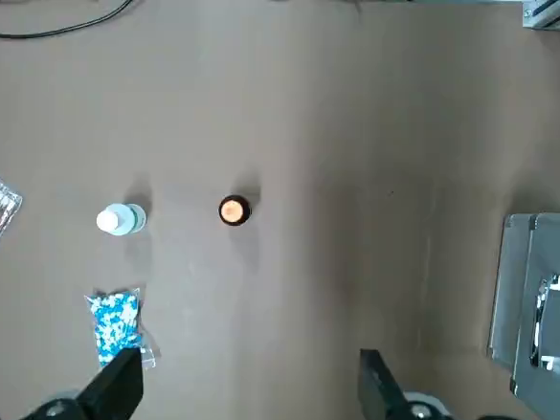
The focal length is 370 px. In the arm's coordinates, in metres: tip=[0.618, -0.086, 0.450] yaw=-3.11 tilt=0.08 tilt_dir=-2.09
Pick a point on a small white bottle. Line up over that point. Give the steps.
Small white bottle: pixel (119, 219)
Where the gripper would land: (260, 250)
Error right in the image ~ -0.194 m
Error up in the image ~ 0.053 m
Image right, in the arm's axes = (cos(yaw), sin(yaw)) = (cos(-3.11), sin(-3.11)) = (-1.000, -0.032)
Image up, in the arm's axes = (-sin(yaw), cos(yaw)) = (0.032, -1.000)
Move = error right * image right + error up * image up = -0.194 * (-1.000, -0.032) + 0.053 * (0.032, -1.000) = (0.196, -0.047) m
New position = tip + move = (0.618, -0.086) + (0.196, -0.047) = (0.814, -0.133) m
Length of the move = sqrt(0.196**2 + (-0.047)**2) = 0.202 m
Lined up already (within 0.02 m)? 0.202 >= 0.02, so no
